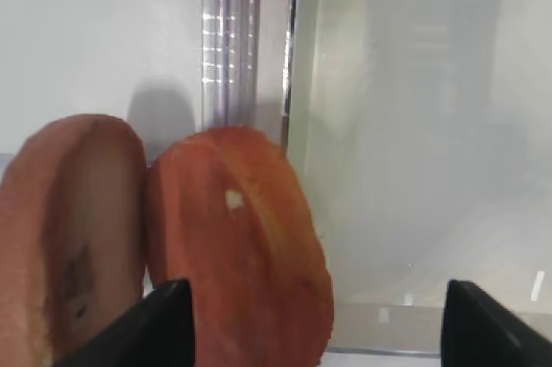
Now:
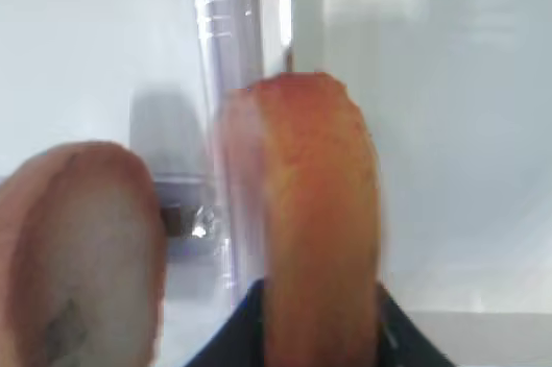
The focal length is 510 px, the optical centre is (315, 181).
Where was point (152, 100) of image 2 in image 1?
[152, 94]
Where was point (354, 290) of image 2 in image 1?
moved
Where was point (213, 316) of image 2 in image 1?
hidden
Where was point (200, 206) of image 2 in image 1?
moved
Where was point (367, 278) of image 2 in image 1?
moved
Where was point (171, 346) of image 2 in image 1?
hidden
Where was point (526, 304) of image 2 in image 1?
hidden
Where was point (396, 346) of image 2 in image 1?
on the gripper
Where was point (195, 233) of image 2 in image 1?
hidden
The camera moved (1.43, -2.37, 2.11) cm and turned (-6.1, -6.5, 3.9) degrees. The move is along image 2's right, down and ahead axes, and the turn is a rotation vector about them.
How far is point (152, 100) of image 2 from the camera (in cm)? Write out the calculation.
Same point in image 1: (152, 94)
Lens distortion: small
Without the rotation = (152, 94) rotated by (6.1, 6.5, -3.9) degrees = (204, 50)
Parallax in x = 204 - 152 = 52 px
Pixels from centre = 204 - 315 = -111 px
Depth = (focal length * move right - pixels from centre * move ahead) / parallax = (510 * 1.43 - (-111) * 2.11) / 52 = (729.3 - (-234.21)) / 52 = 963.51 / 52 = 18.5 cm
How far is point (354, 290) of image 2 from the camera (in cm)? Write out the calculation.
Same point in image 1: it moved, so can't triangulate
Estimated depth ≈ 7.9 cm
